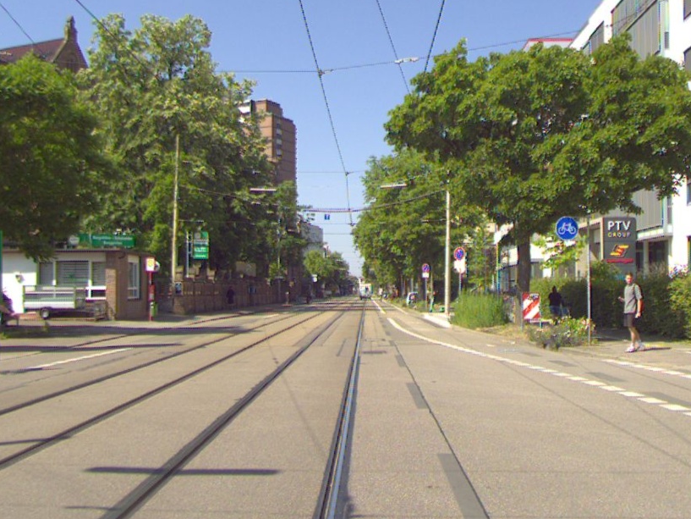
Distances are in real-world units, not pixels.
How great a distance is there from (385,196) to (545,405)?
184 ft

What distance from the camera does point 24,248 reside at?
41.4 m

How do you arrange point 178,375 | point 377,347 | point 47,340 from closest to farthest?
1. point 178,375
2. point 377,347
3. point 47,340

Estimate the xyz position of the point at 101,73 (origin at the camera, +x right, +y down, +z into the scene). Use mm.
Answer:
(-19196, -14069, 65901)

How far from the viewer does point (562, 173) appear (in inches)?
830

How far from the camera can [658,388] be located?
10.7 metres

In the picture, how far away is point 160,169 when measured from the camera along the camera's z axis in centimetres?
5571

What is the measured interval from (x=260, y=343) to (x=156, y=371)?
19.0ft

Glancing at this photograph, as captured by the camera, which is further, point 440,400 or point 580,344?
point 580,344

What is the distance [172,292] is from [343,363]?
38.1 metres

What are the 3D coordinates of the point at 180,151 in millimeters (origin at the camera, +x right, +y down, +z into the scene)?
(-11080, -6945, 56329)

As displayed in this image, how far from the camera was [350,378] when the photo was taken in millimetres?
12121

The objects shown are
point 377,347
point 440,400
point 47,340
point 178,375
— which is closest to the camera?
point 440,400

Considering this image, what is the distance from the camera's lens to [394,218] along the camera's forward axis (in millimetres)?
63518

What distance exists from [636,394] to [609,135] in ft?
59.7

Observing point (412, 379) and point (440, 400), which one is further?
point (412, 379)

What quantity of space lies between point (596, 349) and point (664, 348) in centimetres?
135

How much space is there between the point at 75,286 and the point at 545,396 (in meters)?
34.1

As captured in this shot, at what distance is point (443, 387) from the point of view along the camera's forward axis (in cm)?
1091

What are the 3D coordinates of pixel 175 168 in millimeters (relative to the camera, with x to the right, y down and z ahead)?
(-11292, -5859, 55746)

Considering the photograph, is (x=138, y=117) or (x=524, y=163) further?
(x=138, y=117)

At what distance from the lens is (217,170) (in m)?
66.7

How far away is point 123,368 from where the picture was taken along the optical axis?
1392cm
